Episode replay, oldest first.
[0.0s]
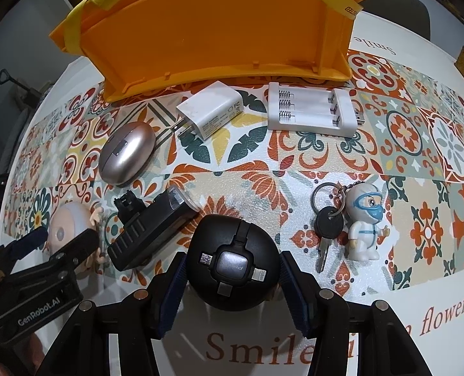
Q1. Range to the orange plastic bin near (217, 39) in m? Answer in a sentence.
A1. It's about 0.144m away.

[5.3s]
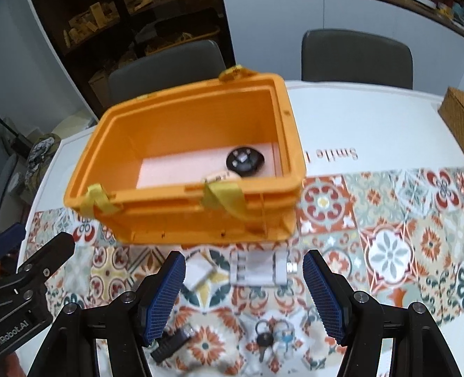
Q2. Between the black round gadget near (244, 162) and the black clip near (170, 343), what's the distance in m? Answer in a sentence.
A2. The distance is about 0.281m.

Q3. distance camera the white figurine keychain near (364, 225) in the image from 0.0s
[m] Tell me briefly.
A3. About 0.102m.

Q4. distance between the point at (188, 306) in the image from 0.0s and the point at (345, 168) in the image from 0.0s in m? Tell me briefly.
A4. 0.156m

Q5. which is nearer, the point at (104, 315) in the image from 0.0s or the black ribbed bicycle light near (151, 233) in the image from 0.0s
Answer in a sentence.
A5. The point at (104, 315) in the image from 0.0s is the nearer one.

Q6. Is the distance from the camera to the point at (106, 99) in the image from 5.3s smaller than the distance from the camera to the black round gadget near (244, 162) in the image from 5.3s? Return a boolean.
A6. False

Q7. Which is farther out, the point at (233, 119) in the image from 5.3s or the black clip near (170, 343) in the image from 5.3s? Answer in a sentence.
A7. I think the point at (233, 119) in the image from 5.3s.

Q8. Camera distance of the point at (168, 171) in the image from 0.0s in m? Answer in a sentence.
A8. I'd say 0.161m.

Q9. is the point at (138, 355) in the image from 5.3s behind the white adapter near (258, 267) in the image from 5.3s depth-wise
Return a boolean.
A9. False

